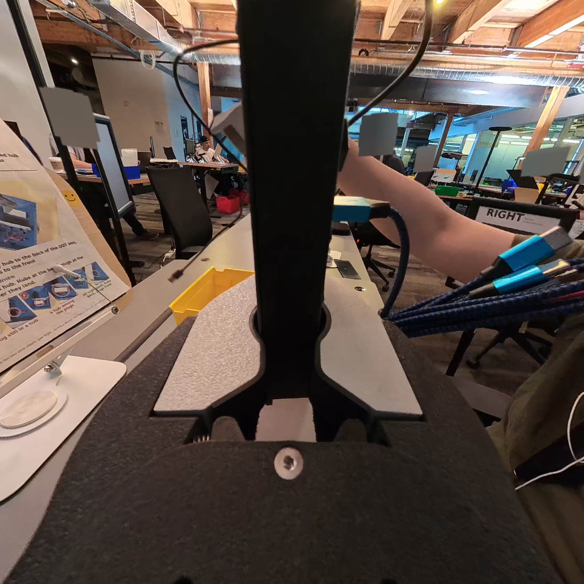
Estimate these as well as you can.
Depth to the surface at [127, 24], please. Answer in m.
3.65 m
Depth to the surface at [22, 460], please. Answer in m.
0.31 m
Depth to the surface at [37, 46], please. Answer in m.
3.82 m
